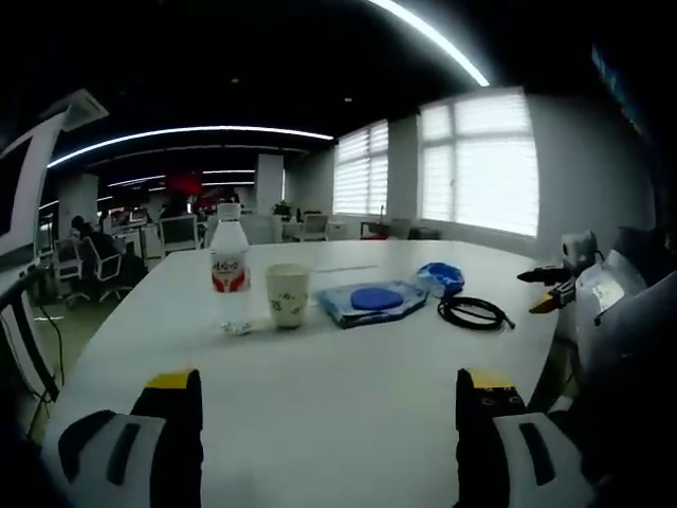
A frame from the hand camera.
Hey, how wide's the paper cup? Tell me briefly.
5.5 cm
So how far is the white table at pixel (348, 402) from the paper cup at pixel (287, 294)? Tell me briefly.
Just about 16.3 cm.
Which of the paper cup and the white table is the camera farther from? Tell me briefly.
The paper cup, by depth.
